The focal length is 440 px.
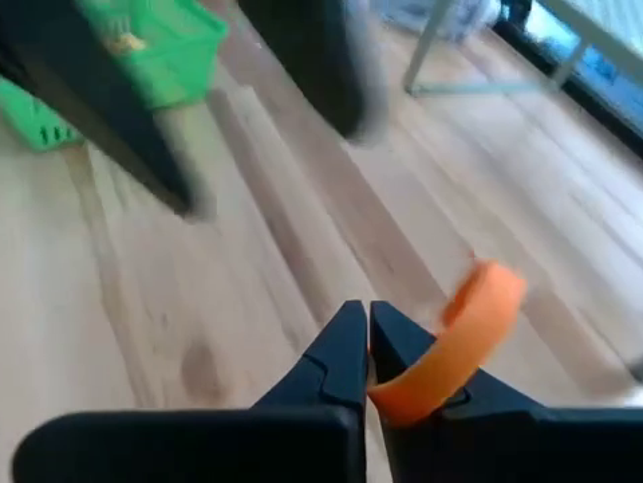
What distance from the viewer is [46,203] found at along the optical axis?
251 millimetres

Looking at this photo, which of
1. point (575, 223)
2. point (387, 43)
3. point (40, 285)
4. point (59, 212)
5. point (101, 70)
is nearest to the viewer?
point (101, 70)

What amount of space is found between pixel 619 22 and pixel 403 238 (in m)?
0.187

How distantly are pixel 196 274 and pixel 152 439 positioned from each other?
217 millimetres

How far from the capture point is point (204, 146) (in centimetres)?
31.0

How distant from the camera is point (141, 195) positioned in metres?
0.270

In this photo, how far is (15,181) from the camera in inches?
10.05

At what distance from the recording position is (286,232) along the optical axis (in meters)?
0.277

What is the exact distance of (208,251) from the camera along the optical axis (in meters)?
0.255

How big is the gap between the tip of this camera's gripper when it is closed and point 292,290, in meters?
0.145

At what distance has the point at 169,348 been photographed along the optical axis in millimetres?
214

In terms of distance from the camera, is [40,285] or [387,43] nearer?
[40,285]

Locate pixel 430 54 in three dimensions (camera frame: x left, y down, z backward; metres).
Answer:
(-0.124, -0.212, -0.486)

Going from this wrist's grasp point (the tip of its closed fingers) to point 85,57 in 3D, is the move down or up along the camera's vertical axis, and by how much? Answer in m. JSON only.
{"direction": "up", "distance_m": 0.045}

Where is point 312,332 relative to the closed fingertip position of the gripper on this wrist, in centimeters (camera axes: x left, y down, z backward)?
(1.8, 3.1, -12.8)

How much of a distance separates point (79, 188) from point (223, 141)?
10.1cm

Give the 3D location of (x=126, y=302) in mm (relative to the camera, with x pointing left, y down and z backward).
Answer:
(100, 31, -224)

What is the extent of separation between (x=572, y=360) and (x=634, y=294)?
0.097 m

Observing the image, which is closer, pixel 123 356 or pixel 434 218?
pixel 123 356

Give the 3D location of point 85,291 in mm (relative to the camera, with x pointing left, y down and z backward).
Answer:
(121, 26, -223)

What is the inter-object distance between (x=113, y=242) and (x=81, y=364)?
0.235 feet

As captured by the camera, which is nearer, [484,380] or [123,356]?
[484,380]

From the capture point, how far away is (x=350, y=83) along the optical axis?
0.072 metres

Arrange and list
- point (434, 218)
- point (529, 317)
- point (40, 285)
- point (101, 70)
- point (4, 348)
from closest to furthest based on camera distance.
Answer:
1. point (101, 70)
2. point (4, 348)
3. point (40, 285)
4. point (529, 317)
5. point (434, 218)

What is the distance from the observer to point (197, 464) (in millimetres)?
35

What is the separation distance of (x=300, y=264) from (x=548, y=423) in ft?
0.760

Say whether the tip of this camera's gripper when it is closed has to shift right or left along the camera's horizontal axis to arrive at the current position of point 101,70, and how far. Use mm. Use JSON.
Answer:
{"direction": "left", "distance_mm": 45}
